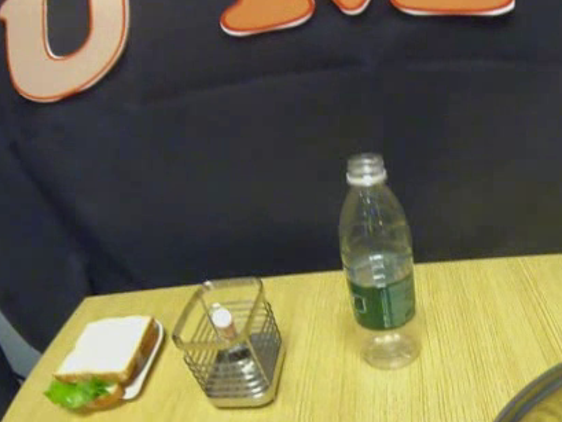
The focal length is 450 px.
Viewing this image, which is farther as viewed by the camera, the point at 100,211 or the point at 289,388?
the point at 100,211

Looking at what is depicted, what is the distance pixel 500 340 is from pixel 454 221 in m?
0.234

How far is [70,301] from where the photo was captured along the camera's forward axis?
830 mm

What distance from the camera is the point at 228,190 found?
2.141 ft

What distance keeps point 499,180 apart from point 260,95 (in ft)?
1.156

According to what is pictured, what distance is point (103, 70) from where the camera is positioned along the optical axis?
1.974ft

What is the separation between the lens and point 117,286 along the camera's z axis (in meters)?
0.799

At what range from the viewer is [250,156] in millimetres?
620

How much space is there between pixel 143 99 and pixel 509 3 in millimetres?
501

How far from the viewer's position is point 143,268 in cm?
76.1

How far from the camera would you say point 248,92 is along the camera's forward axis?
0.580 meters

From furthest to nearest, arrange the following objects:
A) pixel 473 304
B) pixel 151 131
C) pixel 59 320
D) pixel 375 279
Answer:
pixel 59 320, pixel 151 131, pixel 473 304, pixel 375 279

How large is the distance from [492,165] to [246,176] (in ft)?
1.124

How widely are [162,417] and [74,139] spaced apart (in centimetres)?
49.6

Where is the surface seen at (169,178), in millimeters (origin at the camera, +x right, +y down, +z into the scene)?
(-172, -62, 663)

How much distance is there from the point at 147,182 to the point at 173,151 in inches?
2.92

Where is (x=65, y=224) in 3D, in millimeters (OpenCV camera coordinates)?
(-407, 2, 755)

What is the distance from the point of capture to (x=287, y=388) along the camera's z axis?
1.412ft

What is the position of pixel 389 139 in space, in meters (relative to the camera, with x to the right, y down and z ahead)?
(0.137, -0.111, 0.570)

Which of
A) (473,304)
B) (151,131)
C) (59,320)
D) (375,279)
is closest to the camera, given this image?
(375,279)

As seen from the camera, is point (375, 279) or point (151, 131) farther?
point (151, 131)

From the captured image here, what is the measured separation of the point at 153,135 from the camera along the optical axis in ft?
2.073

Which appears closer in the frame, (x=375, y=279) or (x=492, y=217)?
(x=375, y=279)
